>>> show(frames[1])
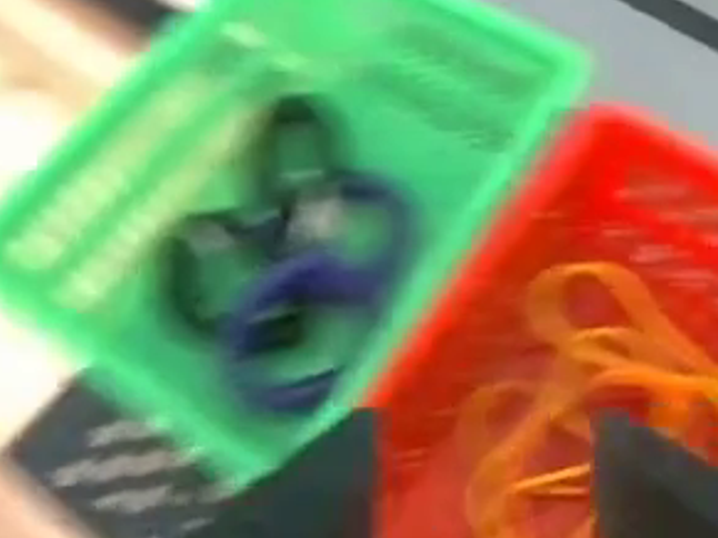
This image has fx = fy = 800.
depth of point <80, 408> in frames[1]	255 millimetres
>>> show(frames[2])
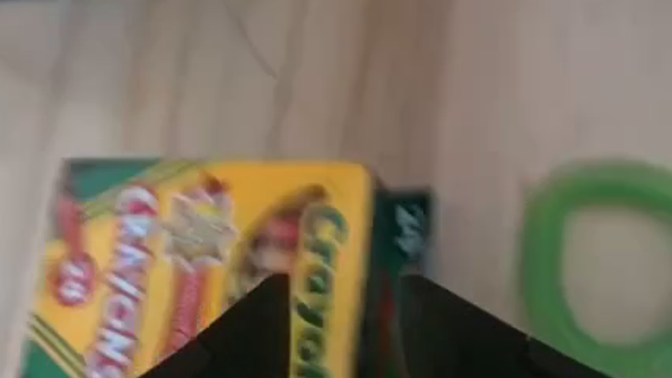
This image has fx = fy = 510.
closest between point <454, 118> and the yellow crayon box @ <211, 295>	the yellow crayon box @ <211, 295>
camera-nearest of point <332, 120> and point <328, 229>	point <328, 229>
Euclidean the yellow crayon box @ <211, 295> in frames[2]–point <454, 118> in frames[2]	82 millimetres
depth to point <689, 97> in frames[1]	1444 millimetres
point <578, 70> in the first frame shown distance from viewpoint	228 millimetres
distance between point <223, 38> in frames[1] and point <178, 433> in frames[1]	124 millimetres
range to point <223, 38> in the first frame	261 millimetres
